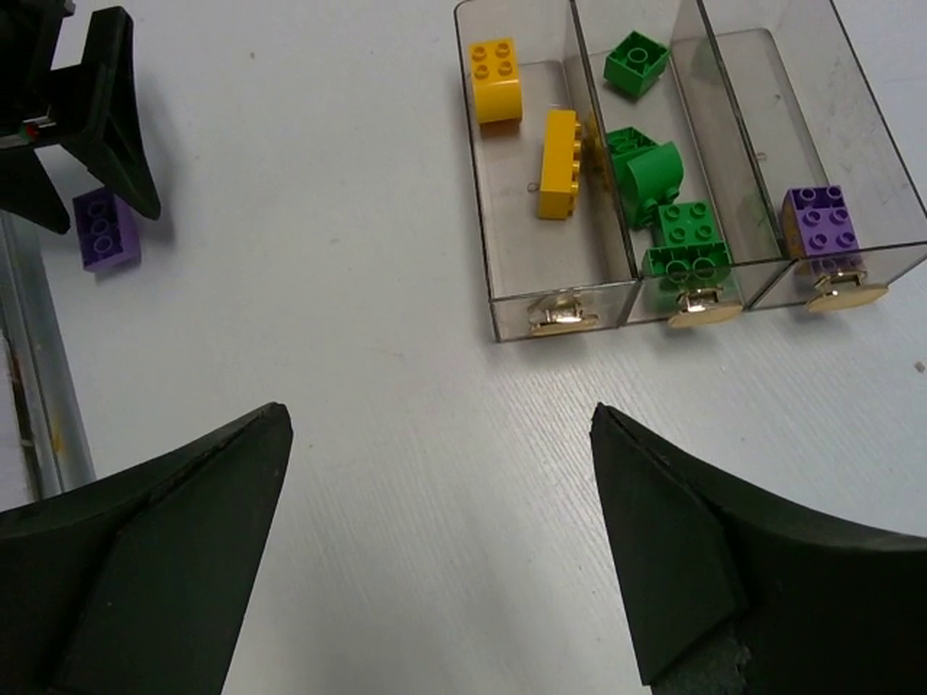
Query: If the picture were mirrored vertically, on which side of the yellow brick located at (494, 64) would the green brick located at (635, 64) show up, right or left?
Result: Right.
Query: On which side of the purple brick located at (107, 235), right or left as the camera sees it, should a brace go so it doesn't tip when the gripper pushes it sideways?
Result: Left.
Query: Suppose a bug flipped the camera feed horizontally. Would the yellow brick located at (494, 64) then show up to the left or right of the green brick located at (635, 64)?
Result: Right.
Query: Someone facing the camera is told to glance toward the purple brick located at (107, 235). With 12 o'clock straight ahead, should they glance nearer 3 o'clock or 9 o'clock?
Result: 3 o'clock.
